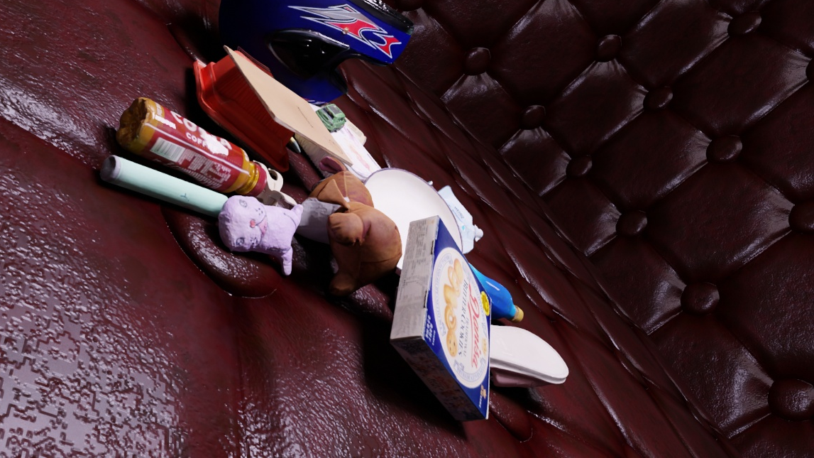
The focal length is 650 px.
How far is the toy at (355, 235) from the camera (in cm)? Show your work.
Edges: (325, 156), (354, 291)
Physical size ≈ 17.6 cm
Size in the image = sqrt((354 - 325)^2 + (291 - 156)^2) = 138 px
Distance = focal length * physical size / size in the image = 650 * 17.6 / 138 = 82.9 cm
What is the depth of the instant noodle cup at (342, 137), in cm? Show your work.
Edges: (345, 119), (372, 173)
Physical size ≈ 10.4 cm
Size in the image = sqrt((372 - 345)^2 + (173 - 119)^2) = 60 px
Distance = focal length * physical size / size in the image = 650 * 10.4 / 60 = 112.7 cm
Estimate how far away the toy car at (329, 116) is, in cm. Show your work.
Edges: (323, 105), (340, 129)
Physical size ≈ 4.9 cm
Size in the image = sqrt((340 - 323)^2 + (129 - 105)^2) = 29 px
Distance = focal length * physical size / size in the image = 650 * 4.9 / 29 = 109.8 cm
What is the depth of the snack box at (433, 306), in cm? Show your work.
Edges: (439, 218), (439, 402)
Physical size ≈ 22.4 cm
Size in the image = 402 - 218 = 184 px
Distance = focal length * physical size / size in the image = 650 * 22.4 / 184 = 79.1 cm
